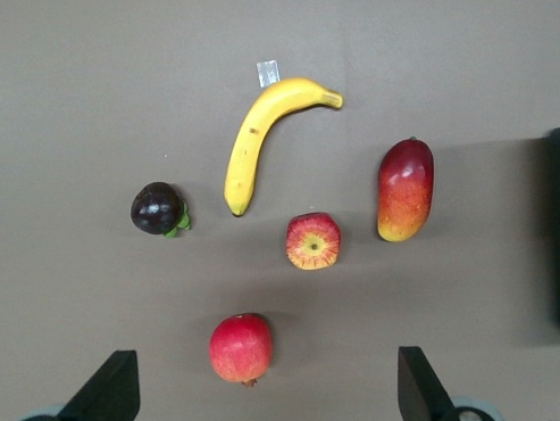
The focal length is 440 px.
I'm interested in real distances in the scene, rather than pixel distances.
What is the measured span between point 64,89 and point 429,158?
0.451m

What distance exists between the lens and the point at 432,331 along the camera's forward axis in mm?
566

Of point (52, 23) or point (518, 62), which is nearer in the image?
point (518, 62)

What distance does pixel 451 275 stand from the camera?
21.75 inches

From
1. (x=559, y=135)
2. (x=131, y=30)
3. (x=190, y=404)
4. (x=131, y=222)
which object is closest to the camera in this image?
(x=559, y=135)

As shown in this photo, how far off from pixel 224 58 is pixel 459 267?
39.1cm

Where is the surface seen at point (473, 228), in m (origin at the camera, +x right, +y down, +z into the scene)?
(0.242, 0.022, 0.541)

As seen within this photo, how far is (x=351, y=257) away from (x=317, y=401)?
20.1 cm

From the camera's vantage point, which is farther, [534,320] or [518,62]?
[534,320]

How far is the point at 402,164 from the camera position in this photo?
0.483 meters

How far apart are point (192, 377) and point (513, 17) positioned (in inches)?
23.87

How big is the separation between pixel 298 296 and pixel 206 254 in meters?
0.130

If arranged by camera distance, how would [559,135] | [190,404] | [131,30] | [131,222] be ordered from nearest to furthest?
[559,135] → [131,30] → [131,222] → [190,404]

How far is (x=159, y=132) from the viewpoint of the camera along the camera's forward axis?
0.550 m

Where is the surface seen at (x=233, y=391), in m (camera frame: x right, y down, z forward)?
(-0.062, 0.242, 0.601)

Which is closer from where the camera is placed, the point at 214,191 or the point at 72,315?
the point at 214,191

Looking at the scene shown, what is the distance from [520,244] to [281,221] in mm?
302

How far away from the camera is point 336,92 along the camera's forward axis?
1.663 feet

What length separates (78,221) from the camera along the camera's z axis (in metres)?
0.577

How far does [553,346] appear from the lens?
1.830 feet

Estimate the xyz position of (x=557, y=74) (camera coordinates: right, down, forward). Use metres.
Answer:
(0.332, -0.162, 0.503)

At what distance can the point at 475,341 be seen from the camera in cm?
56.4

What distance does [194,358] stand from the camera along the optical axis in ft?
1.958
